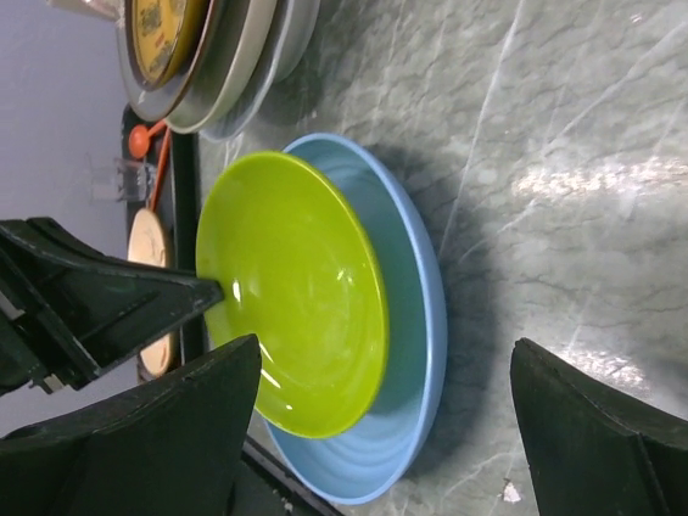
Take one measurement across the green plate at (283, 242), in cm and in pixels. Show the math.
Physical span ~ 14.4 cm
Opposite edges: (268, 152), (318, 438)
Apparent span = sqrt((318 - 268)**2 + (438 - 152)**2) = 290 px
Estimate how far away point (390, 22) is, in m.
0.242
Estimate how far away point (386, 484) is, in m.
0.218
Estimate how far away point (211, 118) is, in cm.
27.6
